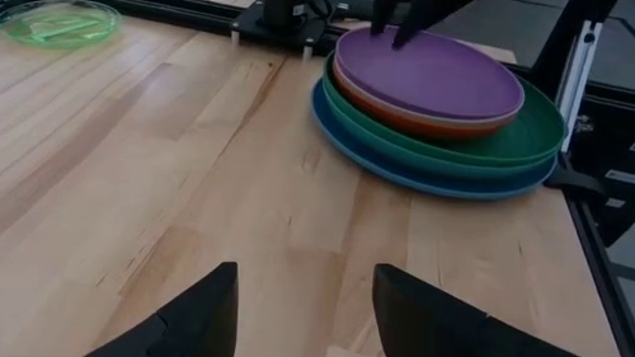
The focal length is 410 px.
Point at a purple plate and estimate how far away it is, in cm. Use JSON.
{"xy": [440, 79], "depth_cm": 42.5}
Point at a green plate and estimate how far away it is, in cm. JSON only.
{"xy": [59, 24], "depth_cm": 57.3}
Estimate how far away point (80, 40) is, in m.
0.55
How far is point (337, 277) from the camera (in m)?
0.30
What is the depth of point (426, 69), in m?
0.44
